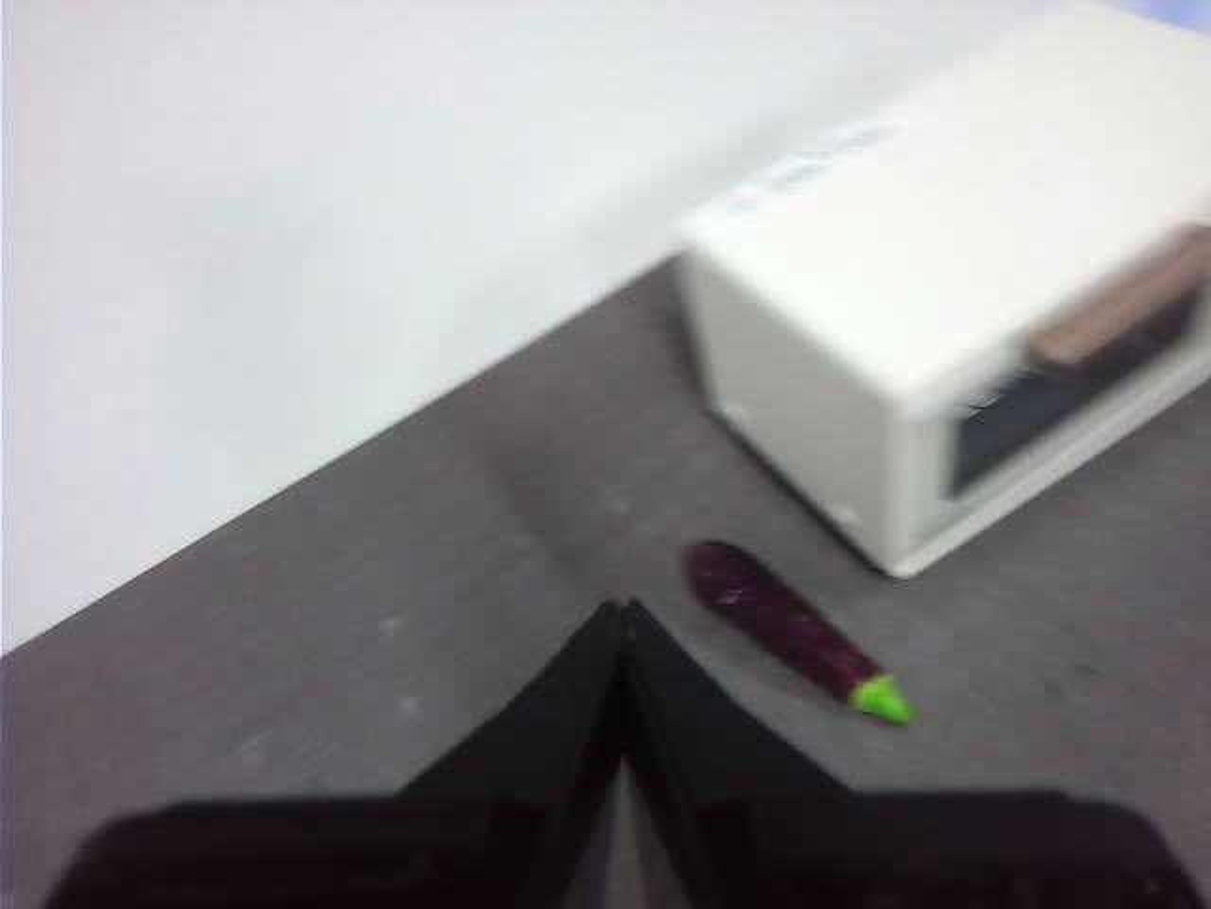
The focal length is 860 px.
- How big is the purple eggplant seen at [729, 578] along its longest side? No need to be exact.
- 0.17 m
